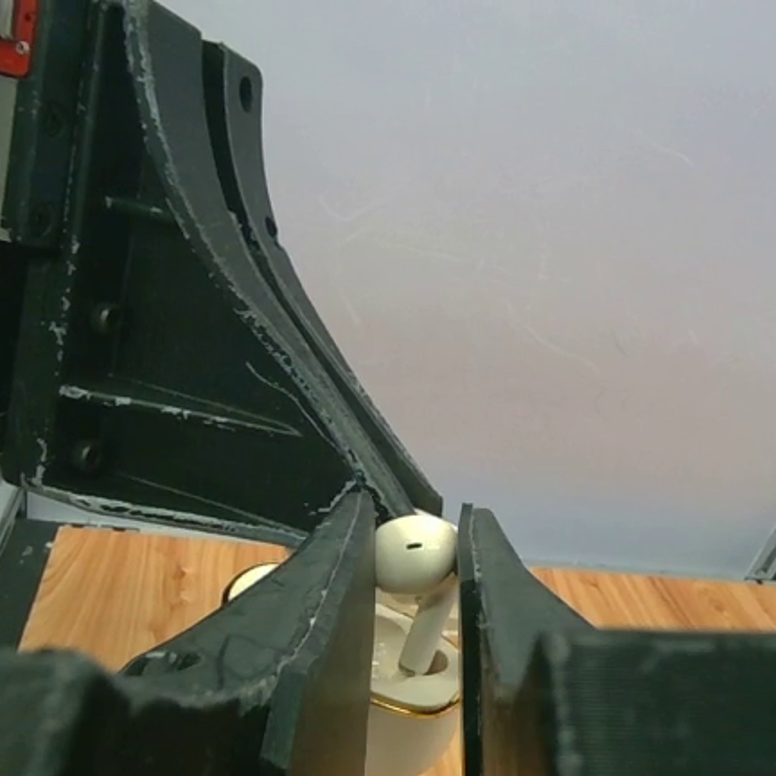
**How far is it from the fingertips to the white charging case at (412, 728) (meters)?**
0.045 meters

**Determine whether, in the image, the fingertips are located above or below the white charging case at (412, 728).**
above

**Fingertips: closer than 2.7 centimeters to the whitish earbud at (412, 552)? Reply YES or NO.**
YES

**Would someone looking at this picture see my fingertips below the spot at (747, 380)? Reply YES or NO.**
YES

